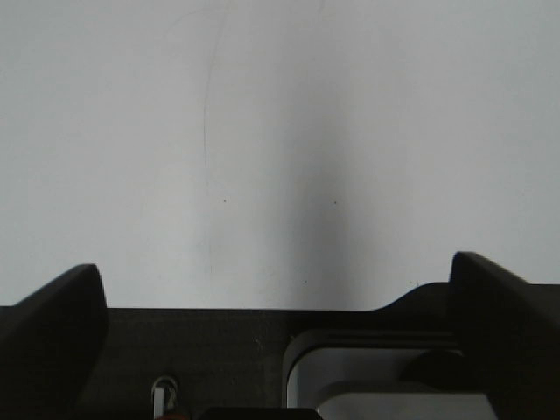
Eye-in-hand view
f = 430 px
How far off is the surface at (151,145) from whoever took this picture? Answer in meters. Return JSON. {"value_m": 0.361}
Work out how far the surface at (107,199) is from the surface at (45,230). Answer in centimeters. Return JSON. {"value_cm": 5.4}
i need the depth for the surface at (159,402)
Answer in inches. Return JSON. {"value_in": 43.5}
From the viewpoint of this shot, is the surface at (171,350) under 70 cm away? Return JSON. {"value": false}
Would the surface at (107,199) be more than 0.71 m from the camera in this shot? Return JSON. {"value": false}
